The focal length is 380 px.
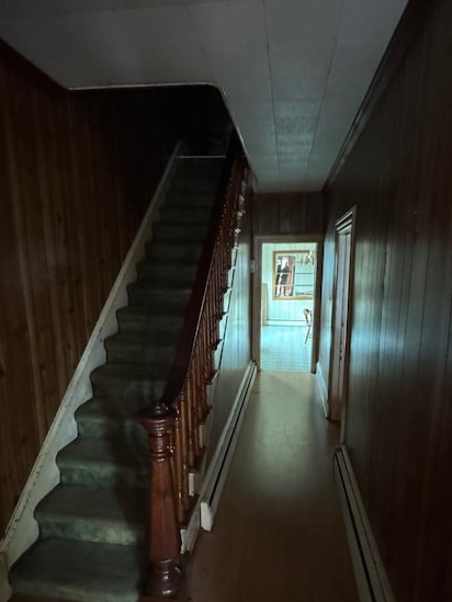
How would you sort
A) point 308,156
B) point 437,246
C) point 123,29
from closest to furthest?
point 437,246
point 123,29
point 308,156

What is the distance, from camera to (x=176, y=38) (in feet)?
5.48

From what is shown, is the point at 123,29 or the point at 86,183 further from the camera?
the point at 86,183

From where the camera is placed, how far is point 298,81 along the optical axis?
6.65 ft

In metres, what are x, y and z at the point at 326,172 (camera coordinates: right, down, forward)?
(1.03, -1.28, 4.02)

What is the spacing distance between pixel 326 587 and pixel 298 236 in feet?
13.1

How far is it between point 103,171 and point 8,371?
1.61 m

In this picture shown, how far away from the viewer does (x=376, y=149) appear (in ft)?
7.21

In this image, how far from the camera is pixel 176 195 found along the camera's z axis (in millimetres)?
4064

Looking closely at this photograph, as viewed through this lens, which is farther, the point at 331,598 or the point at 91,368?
the point at 91,368

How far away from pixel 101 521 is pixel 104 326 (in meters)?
1.31

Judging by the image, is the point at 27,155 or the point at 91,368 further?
the point at 91,368

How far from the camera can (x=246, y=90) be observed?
7.09 ft

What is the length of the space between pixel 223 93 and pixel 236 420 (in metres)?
2.56

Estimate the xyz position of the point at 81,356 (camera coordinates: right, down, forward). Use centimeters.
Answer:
(-93, 38, 245)

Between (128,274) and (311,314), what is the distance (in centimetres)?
669

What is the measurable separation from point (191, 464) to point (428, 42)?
2009mm

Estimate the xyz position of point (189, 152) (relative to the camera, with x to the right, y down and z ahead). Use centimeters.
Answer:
(-43, -172, 472)

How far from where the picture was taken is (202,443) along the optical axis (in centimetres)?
210

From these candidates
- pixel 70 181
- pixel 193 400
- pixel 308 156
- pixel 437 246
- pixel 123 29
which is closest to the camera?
pixel 437 246

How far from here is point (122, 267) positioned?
3050mm

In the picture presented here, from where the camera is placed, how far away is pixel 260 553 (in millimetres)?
1950

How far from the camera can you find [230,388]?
11.0 ft
